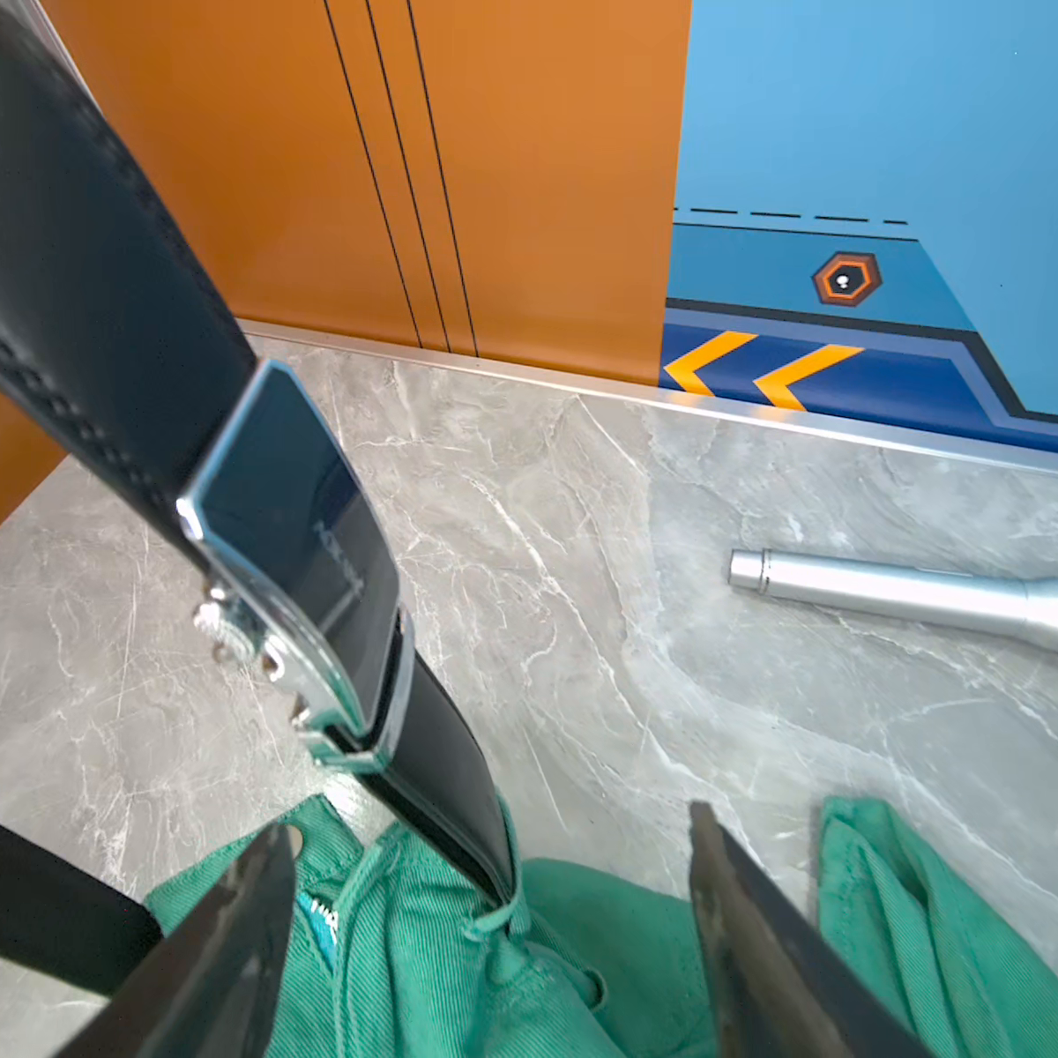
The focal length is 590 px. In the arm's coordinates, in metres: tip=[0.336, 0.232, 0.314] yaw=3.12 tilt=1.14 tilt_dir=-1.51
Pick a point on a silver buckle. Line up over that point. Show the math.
Silver buckle: pixel (297, 540)
Spot straight below the gripper: (581, 973)
Error right in the picture ≈ -0.030 m
Error up in the picture ≈ 0.039 m
Picture right, in the arm's axes = (cos(yaw), sin(yaw)) = (cos(3.12), sin(3.12)) = (-1.000, 0.022)
Picture up, in the arm's axes = (-sin(yaw), cos(yaw)) = (-0.022, -1.000)
Move = error right × picture right + error up × picture up = -0.030 × (-1.000, 0.022) + 0.039 × (-0.022, -1.000) = (0.029, -0.040) m
New position = tip + move = (0.336, 0.232) + (0.029, -0.040) = (0.365, 0.192) m
Distance to move = √(0.029² + (-0.040)²) = 0.049 m
Lined up before the move (within 0.02 m)? 0.049 ≥ 0.02, so no
